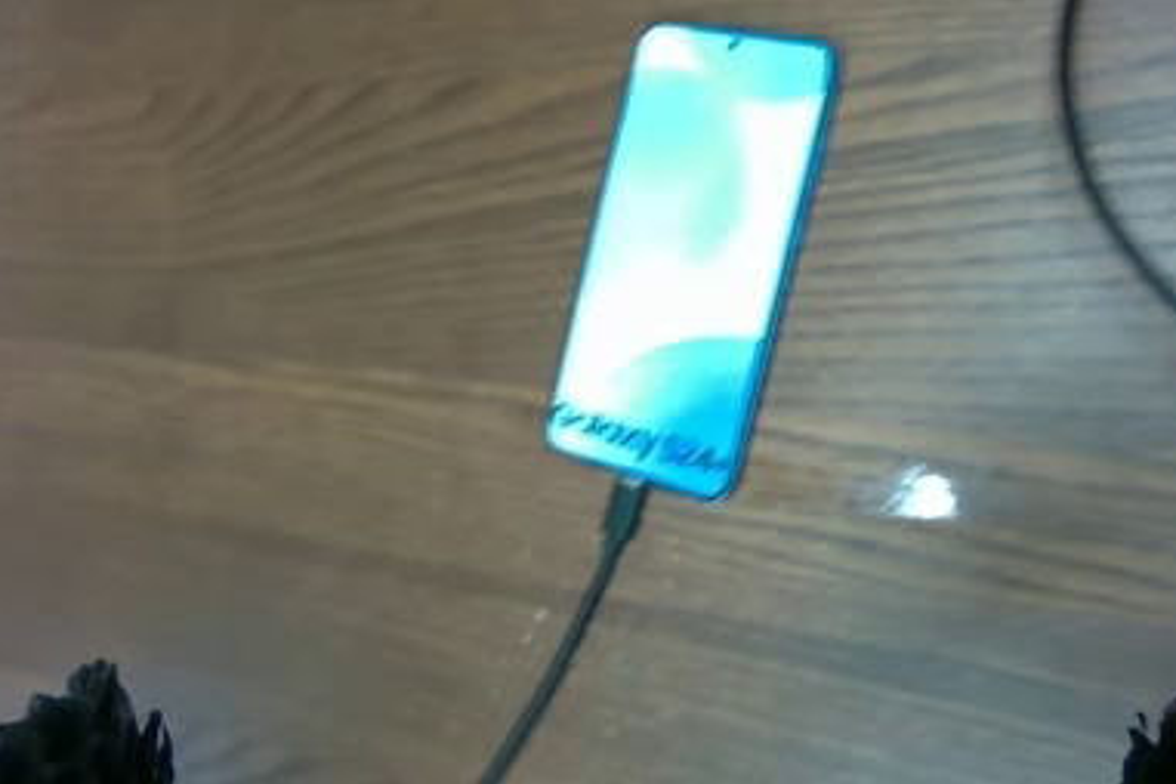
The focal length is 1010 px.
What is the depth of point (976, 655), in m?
0.312
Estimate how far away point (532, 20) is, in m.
0.383
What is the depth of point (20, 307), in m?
0.499
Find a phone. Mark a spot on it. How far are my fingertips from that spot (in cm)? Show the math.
Where the fingertips would meet: at (668, 743), depth ≈ 9.5 cm
Phone: at (723, 118), depth ≈ 34.1 cm
Forward = object depth - fingertip depth = 34.1 - 9.5 = 24.6 cm
Right of the fingertips ≈ 1.8 cm
Down from the fingertips ≈ -12.2 cm
Straight-line distance = √(forward² + right² + down²) = √(24.6² + 1.8² + (-12.2)²) = 27.5 cm
